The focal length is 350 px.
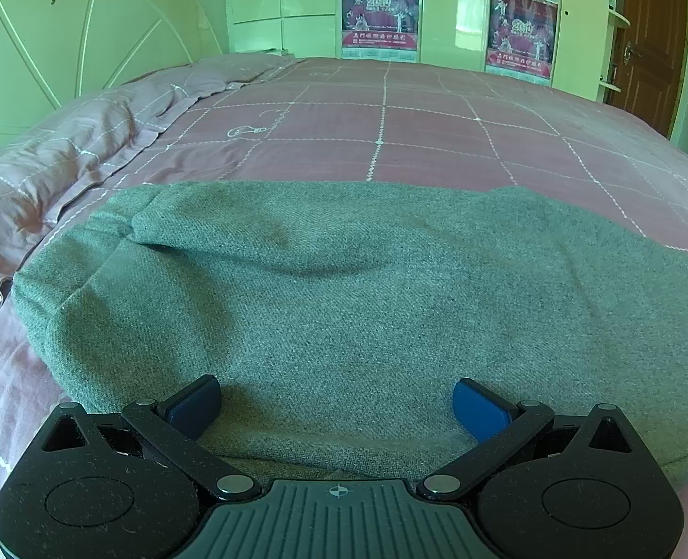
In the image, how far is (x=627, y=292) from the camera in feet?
0.619

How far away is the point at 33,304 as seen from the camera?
0.123 meters

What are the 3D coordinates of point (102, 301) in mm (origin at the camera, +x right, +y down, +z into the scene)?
(-114, 9, 139)

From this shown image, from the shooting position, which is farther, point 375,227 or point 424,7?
point 424,7

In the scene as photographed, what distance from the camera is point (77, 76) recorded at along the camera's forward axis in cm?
60.2

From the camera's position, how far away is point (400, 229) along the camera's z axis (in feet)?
0.675

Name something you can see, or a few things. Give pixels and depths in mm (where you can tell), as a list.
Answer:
- grey pants (363, 292): 176 mm
- brown door (645, 42)
- rumpled pillow (41, 179)
- pink quilted bedspread (386, 127): 444 mm
- pale headboard (65, 47)

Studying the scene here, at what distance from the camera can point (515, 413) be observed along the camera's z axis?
9.3 centimetres

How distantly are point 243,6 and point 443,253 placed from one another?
192.1 centimetres

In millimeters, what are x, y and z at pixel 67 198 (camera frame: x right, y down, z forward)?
(-315, -99, 306)

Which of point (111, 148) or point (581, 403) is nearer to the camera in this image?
point (581, 403)

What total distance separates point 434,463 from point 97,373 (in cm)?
13.3

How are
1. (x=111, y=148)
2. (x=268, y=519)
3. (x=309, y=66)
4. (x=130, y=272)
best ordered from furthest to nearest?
(x=309, y=66) → (x=111, y=148) → (x=130, y=272) → (x=268, y=519)

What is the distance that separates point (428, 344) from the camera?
15.4 centimetres

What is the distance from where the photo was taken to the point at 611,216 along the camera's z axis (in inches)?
12.05

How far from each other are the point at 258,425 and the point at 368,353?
5.6 cm

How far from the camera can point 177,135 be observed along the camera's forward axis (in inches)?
18.44

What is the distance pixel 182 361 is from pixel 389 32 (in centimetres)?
187.3
